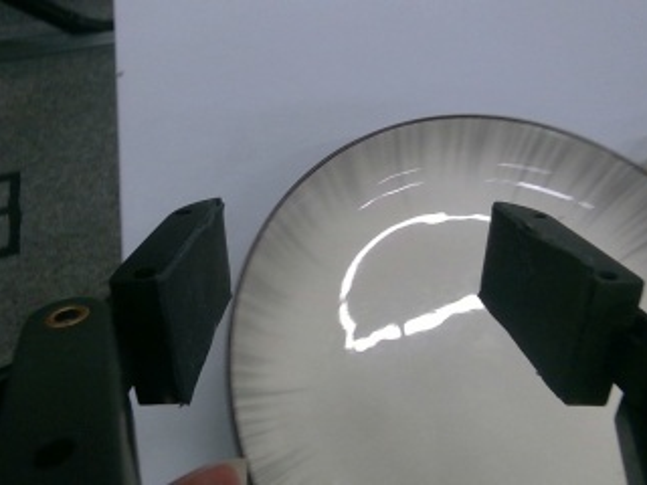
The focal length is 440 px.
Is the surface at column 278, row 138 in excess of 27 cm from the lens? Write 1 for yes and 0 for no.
0
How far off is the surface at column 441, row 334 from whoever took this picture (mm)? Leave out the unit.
165
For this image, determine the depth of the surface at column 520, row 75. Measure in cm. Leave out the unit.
22.3
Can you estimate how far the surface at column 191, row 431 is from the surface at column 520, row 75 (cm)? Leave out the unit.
22.3
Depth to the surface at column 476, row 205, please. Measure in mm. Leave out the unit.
184
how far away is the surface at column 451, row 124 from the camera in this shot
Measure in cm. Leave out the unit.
17.5
